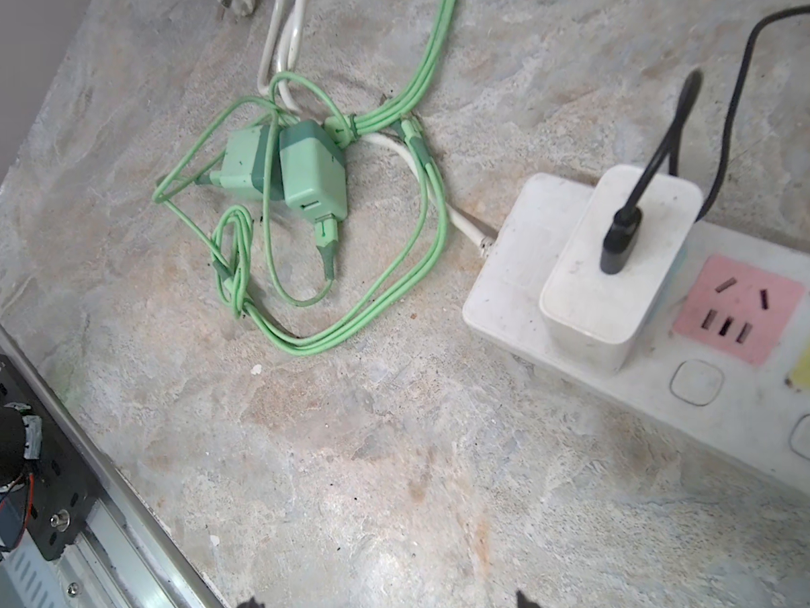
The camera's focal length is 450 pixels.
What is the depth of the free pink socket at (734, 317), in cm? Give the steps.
Real span: about 3.3 cm
Opposite edges: (721, 350), (756, 268)
Apparent span = sqrt((756 - 721)^2 + (350 - 268)^2) = 89 px
Distance from the camera = focal length * real span / apparent span = 450 * 3.3 / 89 = 16.7 cm
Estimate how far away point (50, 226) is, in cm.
44.5
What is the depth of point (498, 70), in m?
0.271
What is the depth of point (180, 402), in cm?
33.9
